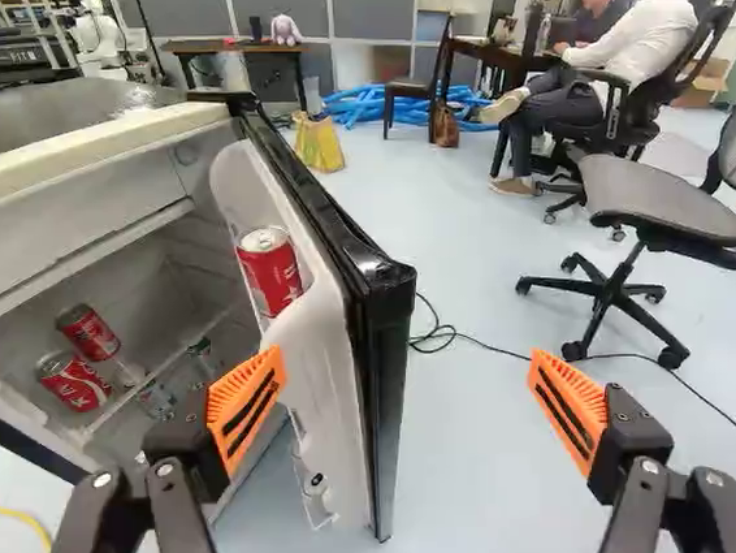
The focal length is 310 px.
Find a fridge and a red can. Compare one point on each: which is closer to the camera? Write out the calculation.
Fridge: pixel (121, 189), depth ≈ 43.3 cm
Red can: pixel (79, 323), depth ≈ 52.1 cm
Depths: 43.3 < 52.1
Closer: fridge
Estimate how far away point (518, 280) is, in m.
1.48
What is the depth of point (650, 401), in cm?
104.4
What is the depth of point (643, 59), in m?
1.40
